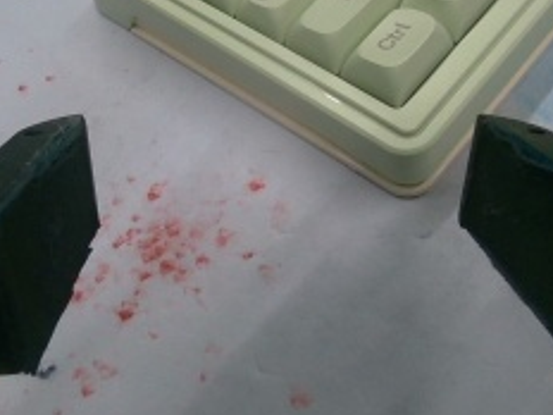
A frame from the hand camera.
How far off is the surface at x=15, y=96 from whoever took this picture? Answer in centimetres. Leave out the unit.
19.2
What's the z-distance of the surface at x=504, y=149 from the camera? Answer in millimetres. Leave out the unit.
91
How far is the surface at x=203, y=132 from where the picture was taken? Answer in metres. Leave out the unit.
0.161
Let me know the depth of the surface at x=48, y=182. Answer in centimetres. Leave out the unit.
8.4
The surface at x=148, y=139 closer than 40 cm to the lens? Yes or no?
yes
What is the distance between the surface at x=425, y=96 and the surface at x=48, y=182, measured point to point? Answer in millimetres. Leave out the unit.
84
